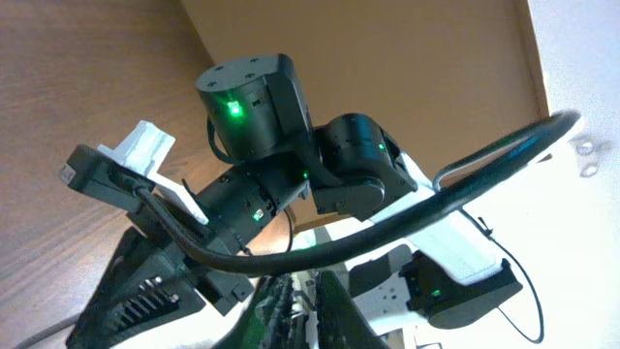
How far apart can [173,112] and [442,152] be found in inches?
26.93

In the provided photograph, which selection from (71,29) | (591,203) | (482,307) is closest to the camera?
(482,307)

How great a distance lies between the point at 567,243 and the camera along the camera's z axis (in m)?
1.681

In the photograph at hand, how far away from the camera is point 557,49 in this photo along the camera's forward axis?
1401 mm

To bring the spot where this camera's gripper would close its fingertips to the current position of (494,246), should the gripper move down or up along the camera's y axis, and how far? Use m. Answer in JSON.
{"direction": "down", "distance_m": 0.046}

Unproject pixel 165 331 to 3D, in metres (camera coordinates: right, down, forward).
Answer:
(-0.209, 0.224, 0.447)

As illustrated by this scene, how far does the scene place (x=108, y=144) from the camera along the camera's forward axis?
469mm

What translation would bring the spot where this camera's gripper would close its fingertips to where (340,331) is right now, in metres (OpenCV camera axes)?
(0.007, -0.003, -0.034)

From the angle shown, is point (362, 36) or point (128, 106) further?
point (362, 36)

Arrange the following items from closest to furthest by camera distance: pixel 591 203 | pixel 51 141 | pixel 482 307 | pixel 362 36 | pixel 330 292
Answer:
1. pixel 330 292
2. pixel 482 307
3. pixel 51 141
4. pixel 362 36
5. pixel 591 203

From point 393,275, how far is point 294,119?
0.320 meters

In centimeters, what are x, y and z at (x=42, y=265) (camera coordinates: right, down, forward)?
(-29.1, 9.8, 33.7)

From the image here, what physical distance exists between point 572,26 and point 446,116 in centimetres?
106.9

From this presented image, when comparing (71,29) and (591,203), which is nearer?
(71,29)

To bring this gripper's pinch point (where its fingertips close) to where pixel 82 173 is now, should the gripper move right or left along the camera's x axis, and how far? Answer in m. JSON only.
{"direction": "left", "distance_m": 0.123}

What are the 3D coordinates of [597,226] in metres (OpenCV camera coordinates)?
(1.496, 0.269, 1.626)

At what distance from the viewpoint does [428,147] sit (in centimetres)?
86.8

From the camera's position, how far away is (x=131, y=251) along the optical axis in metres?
0.209

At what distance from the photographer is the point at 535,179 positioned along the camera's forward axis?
5.254ft

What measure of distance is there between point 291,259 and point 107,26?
2.151 ft

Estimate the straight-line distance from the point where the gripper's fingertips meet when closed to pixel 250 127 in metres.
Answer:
0.144

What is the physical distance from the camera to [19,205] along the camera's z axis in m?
0.338

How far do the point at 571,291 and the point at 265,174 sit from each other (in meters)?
2.234

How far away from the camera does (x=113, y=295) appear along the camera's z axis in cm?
19.6

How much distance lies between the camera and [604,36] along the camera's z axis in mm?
1356

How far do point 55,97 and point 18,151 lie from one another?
101mm

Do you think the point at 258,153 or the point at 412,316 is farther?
the point at 412,316
